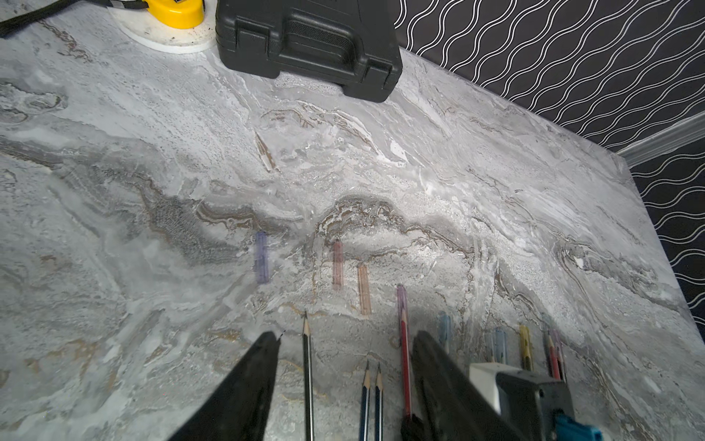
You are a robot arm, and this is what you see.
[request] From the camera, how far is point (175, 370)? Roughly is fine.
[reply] Its depth is about 19 cm.
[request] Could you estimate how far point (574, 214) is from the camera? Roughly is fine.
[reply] Estimated at 45 cm.
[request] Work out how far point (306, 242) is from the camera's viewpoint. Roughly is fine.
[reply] Somewhere near 26 cm.
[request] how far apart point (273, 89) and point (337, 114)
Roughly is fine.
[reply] I get 9 cm.
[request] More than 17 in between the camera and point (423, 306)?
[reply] no
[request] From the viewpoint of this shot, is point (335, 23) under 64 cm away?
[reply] yes
